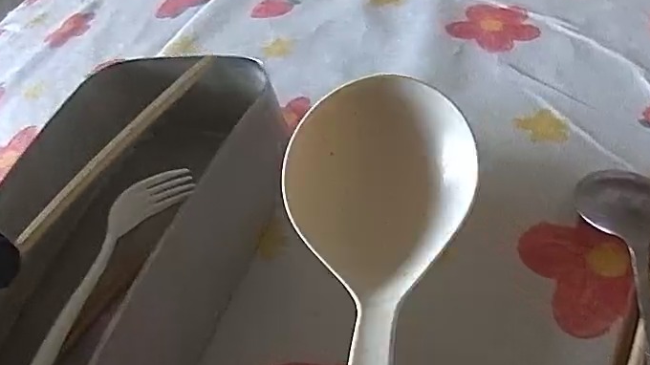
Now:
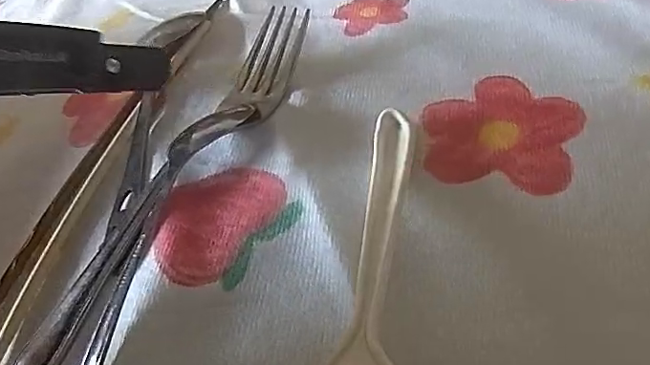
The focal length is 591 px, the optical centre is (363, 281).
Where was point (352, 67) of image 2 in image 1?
out of view
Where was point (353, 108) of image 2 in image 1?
out of view
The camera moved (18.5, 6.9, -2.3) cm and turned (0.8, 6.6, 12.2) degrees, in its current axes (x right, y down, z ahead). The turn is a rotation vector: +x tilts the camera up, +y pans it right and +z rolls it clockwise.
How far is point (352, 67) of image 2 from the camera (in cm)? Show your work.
Match in image 1: out of view, so can't triangulate
Depth by eye ≈ 22.3 cm
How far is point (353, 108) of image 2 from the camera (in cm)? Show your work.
Match in image 1: out of view, so can't triangulate
Depth by eye ≈ 20.8 cm
